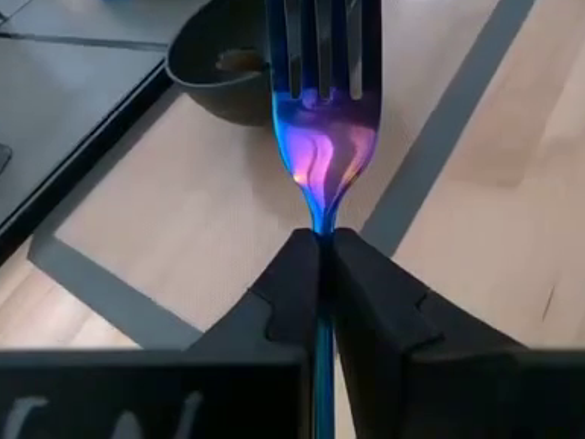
Q1. Before grasping the black bowl at column 222, row 29, what lateral and vertical alignment move is needed, in cm? Don't use digits.
A1. Left six centimetres, up three centimetres.

Q2. Before grasping the fork at column 327, row 120, what lateral and vertical alignment move is needed, in cm? Don't use digits.
A2. Left zero centimetres, up three centimetres.

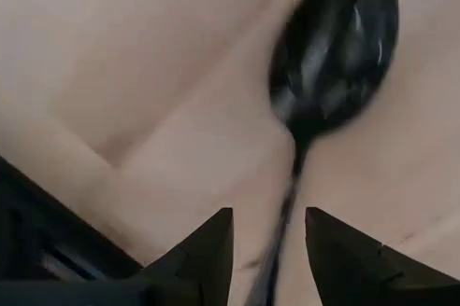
Q3. Before grasping the black spoon at column 333, row 51, what lateral and vertical alignment move is needed, in cm? Don't use digits.
A3. Right three centimetres, up six centimetres.

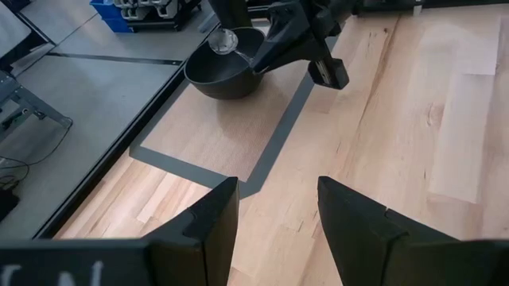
Q4. Before grasping the black bowl at column 227, row 83, what lateral and vertical alignment move is needed, in cm? Don't use digits.
A4. Left six centimetres, up one centimetre.

